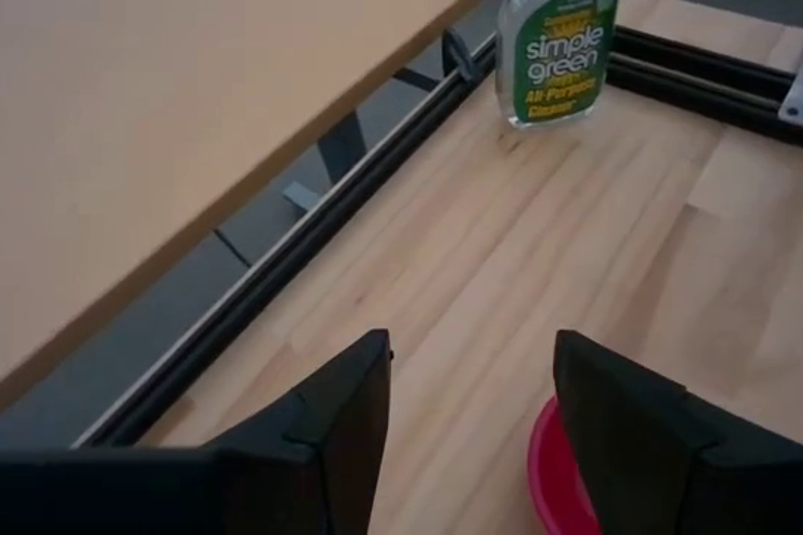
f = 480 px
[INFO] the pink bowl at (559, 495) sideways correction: right 60 millimeters
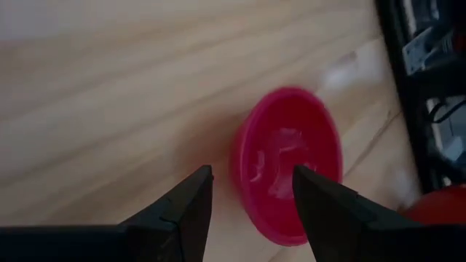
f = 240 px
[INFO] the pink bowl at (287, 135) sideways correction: right 37 millimeters
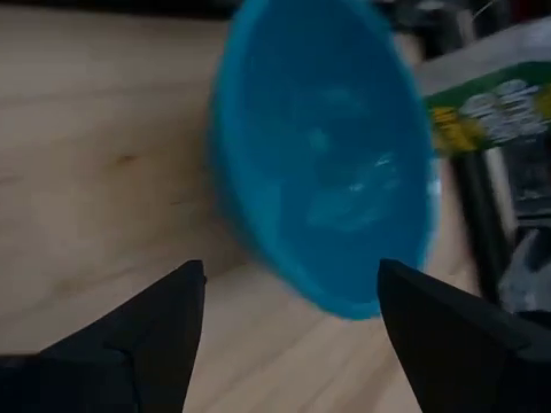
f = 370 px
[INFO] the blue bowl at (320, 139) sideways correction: right 23 millimeters
